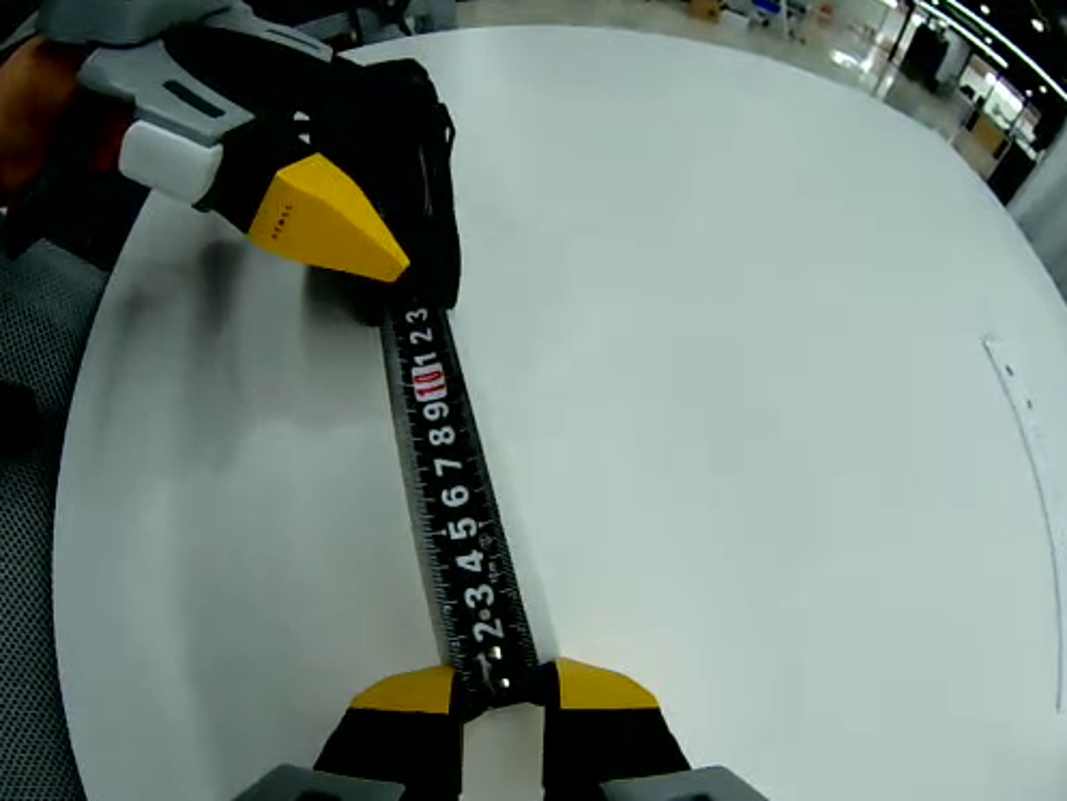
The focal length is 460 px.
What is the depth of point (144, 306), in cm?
18.1
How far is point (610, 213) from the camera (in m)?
0.195
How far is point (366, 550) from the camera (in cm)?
13.9
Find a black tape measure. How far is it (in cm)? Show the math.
Pixel: (460, 535)
Edges: (413, 518), (494, 497)
Span in the image = sqrt((494 - 413)^2 + (518 - 497)^2) = 84 px
Physical span: about 2.3 cm
Depth = focal length * physical span / span in the image = 460 * 2.3 / 84 = 12.6 cm
